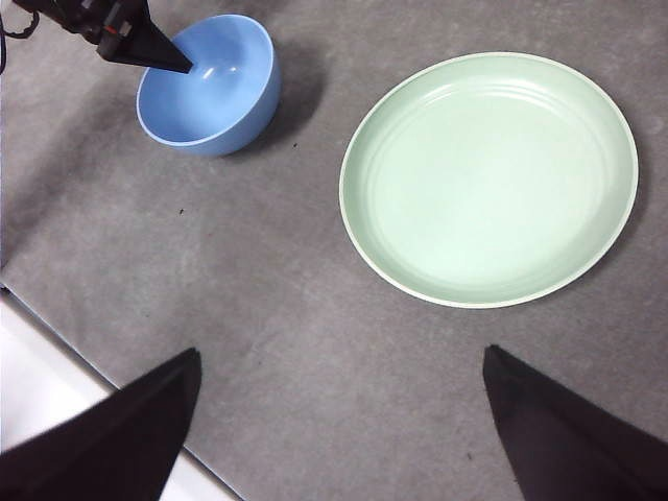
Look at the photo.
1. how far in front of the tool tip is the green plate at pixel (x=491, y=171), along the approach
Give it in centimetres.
About 24.4 centimetres, forward only.
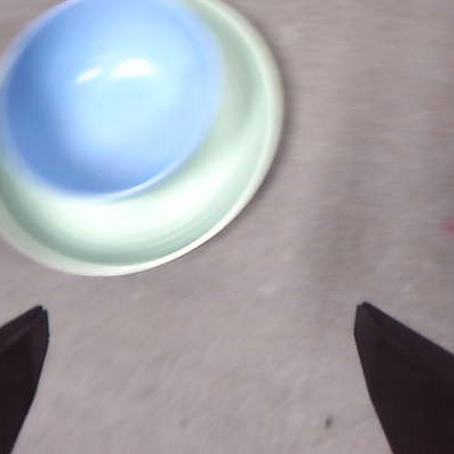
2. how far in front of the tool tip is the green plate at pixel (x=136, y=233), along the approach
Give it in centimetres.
About 19.4 centimetres, forward only.
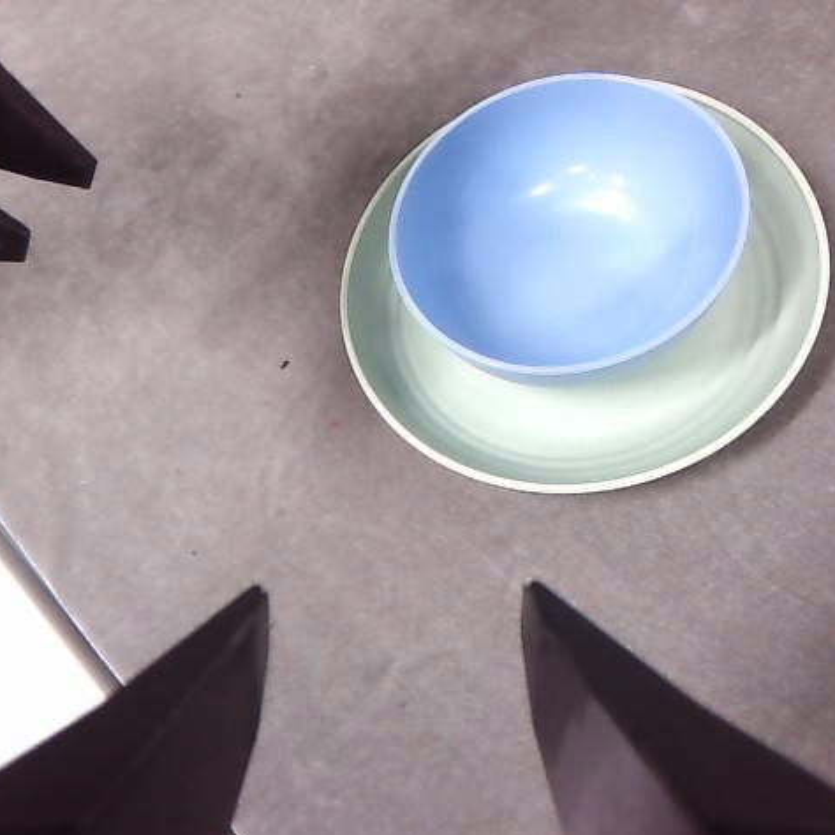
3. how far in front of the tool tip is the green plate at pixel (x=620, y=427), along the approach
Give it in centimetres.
About 19.7 centimetres, forward only.
